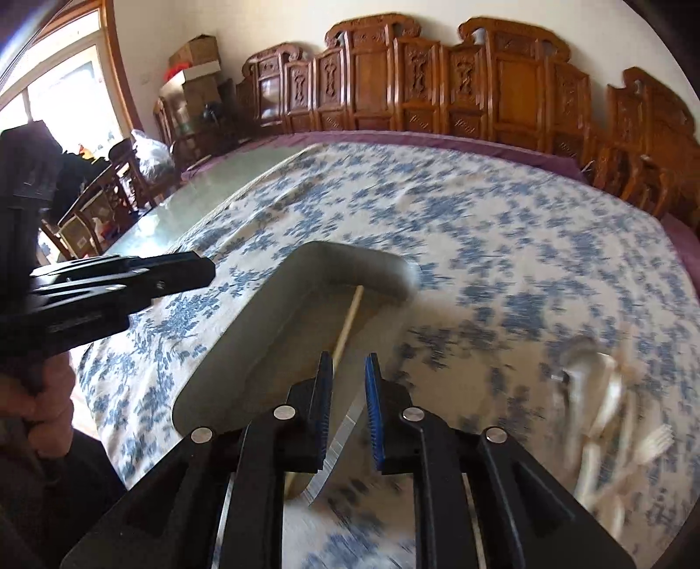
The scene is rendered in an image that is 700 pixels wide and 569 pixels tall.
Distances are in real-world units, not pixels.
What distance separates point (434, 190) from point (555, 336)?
0.30 meters

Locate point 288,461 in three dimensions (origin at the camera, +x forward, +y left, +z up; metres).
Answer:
(0.064, 0.017, -0.046)

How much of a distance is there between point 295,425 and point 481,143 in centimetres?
119.5

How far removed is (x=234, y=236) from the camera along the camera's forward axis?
0.39 metres

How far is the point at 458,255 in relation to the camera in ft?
0.95

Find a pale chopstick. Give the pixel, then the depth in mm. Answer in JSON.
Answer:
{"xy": [348, 322], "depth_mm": 247}

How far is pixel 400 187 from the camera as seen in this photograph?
1.390 feet

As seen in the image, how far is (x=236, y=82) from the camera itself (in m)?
1.35

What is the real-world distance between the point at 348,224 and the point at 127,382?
0.36 m

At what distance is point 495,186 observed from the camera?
39.8 centimetres

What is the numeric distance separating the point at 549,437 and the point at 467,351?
10.7 cm

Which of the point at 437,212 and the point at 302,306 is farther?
the point at 437,212

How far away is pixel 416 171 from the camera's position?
0.47 m

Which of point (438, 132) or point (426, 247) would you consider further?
point (438, 132)

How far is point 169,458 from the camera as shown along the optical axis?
0.05m

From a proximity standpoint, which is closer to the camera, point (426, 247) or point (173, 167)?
point (426, 247)

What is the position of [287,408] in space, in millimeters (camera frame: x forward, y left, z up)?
(77, 19, -35)

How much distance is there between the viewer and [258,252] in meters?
0.35
